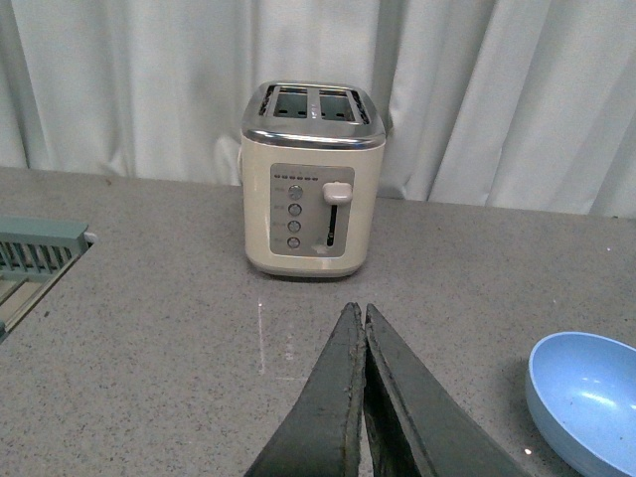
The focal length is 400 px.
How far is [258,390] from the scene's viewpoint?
1.162 feet

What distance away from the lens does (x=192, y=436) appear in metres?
0.31

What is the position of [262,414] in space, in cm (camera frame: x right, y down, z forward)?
(-4.6, 14.4, 33.4)

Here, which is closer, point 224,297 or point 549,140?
point 224,297

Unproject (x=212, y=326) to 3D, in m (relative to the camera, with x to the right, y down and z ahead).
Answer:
(-0.111, 0.086, 0.416)

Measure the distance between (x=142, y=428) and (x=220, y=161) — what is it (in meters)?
0.47

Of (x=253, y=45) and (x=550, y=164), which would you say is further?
(x=550, y=164)

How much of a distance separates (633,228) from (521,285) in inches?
13.16

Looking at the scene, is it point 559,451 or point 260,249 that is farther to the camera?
point 260,249

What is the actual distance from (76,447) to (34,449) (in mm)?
30

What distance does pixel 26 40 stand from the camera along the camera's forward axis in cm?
57.4

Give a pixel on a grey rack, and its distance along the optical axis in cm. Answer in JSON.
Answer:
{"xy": [35, 260], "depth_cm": 56.5}

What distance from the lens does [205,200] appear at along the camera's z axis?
0.65m

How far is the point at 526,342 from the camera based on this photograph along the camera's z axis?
430mm

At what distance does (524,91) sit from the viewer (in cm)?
59.4

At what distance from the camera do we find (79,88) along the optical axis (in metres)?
0.62

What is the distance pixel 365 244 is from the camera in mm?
473

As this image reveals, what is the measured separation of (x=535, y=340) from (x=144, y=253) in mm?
482
